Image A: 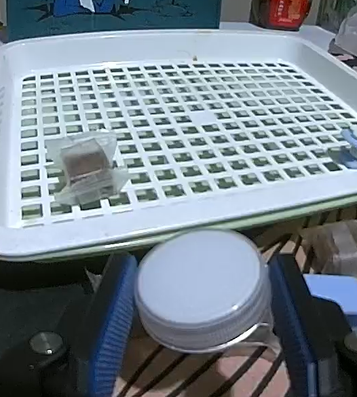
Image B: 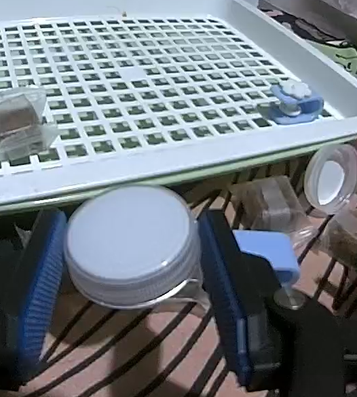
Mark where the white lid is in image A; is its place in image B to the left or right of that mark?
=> Left.
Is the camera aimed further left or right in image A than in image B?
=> Left.
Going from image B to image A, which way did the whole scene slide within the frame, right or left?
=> Right.
